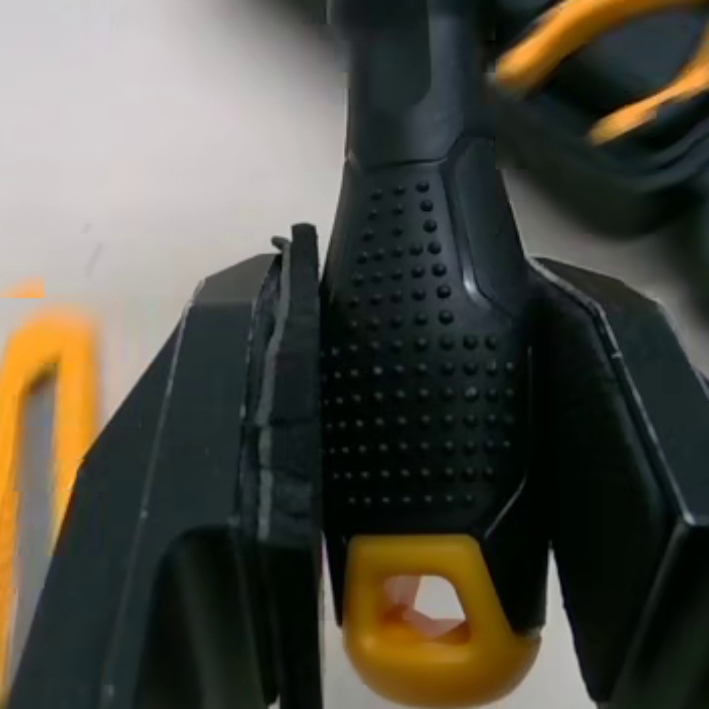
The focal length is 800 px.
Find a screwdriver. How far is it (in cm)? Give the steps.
Location: (428, 291)
Opposite edges: (322, 283), (529, 270)
Apparent size = sqrt((529 - 322)^2 + (283 - 270)^2) = 207 px
Actual size: about 2.1 cm
Depth = focal length * actual size / apparent size = 800 * 2.1 / 207 = 8.1 cm
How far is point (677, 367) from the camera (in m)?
0.065
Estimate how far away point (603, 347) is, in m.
0.067
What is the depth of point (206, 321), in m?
0.070
